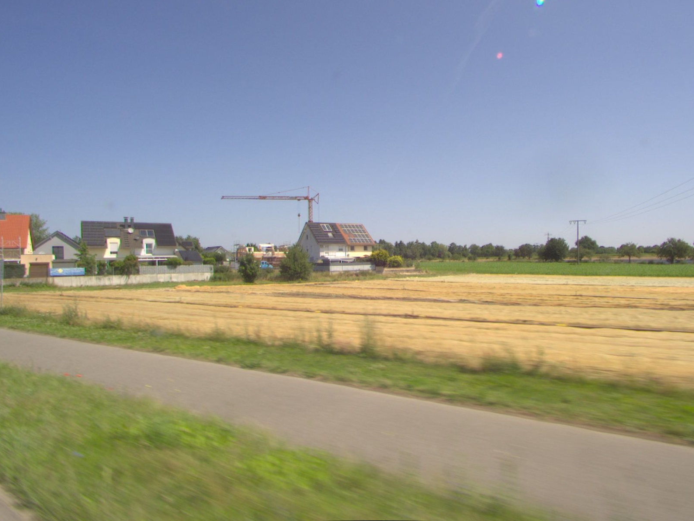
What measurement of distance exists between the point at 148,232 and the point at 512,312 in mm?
75800

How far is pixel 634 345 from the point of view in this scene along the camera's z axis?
10989mm

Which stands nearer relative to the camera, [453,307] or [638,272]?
[453,307]

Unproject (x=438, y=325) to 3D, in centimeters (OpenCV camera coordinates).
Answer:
(356, 244, 1631)

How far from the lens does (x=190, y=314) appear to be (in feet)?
68.2

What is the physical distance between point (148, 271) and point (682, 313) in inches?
2681

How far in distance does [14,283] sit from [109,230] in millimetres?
20837

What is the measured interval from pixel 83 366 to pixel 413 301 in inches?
848

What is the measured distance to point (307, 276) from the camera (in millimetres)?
76454

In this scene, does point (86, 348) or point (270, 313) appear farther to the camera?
point (270, 313)

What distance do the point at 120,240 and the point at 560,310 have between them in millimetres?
75118

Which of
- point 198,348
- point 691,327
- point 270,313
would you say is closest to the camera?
point 198,348

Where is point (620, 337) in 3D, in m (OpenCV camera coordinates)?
(8.47, 2.30, 12.63)

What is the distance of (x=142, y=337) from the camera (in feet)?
39.0

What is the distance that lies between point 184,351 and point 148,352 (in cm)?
90

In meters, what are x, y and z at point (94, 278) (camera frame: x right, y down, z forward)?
(-36.91, 2.59, 65.08)

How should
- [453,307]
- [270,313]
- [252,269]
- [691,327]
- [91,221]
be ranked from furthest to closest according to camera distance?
1. [91,221]
2. [252,269]
3. [453,307]
4. [270,313]
5. [691,327]

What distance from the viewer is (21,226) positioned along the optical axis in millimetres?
71299

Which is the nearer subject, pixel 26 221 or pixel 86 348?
pixel 86 348

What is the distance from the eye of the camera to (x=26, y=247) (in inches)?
2717

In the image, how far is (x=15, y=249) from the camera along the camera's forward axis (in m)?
68.3

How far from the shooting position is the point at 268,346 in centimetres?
1011

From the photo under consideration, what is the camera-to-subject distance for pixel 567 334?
13566mm
